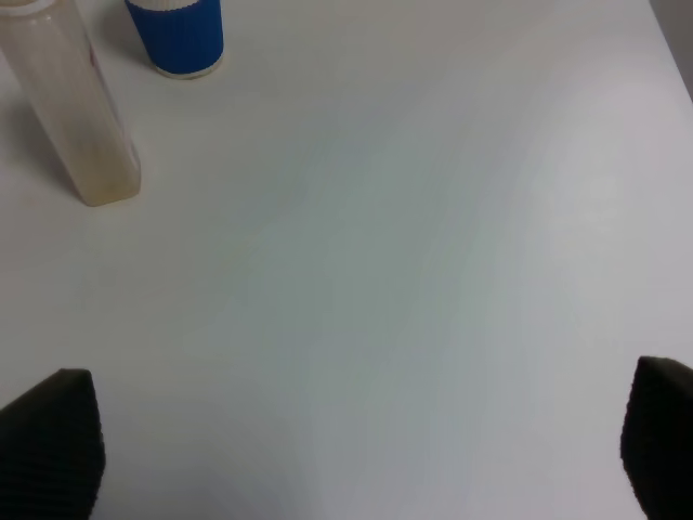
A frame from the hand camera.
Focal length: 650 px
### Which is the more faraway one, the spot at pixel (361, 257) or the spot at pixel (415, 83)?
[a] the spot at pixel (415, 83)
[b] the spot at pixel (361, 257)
[a] the spot at pixel (415, 83)

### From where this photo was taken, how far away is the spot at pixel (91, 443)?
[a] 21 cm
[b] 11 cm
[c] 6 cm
[b] 11 cm

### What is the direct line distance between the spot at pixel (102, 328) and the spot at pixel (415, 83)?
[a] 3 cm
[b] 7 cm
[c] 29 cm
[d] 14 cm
[c] 29 cm

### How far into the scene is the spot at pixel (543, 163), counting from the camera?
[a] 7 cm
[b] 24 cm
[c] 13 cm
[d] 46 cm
[d] 46 cm

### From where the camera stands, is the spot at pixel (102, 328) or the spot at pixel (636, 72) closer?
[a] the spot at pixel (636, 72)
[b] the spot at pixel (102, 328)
[b] the spot at pixel (102, 328)

